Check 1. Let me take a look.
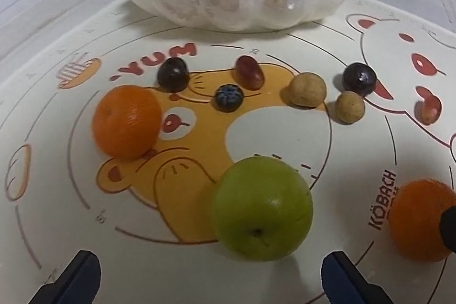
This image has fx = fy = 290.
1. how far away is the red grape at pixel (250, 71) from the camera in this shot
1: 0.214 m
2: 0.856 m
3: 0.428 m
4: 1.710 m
1
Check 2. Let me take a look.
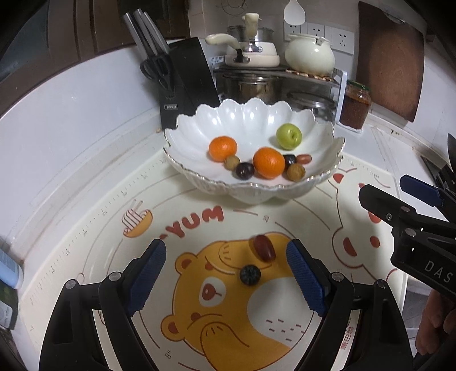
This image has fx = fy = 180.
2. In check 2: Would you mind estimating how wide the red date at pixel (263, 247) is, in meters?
0.020 m
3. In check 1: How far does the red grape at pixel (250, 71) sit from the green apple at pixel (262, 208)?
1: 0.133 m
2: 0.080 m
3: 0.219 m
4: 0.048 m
1
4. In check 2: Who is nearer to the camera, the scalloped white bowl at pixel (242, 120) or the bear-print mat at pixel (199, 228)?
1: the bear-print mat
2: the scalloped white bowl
1
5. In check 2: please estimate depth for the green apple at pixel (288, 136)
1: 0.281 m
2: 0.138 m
1
